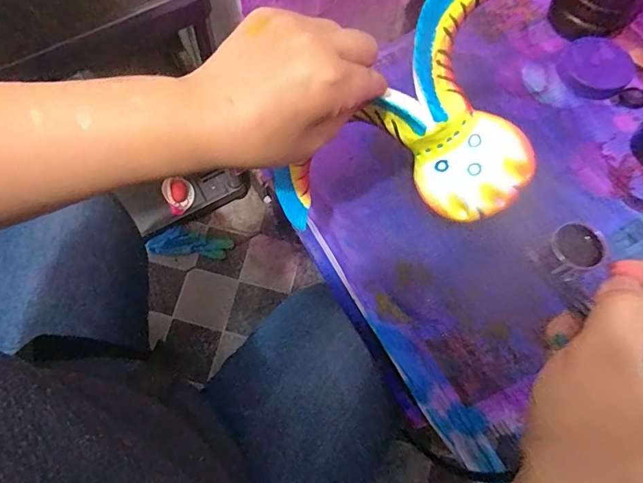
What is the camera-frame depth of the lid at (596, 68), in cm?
45.2
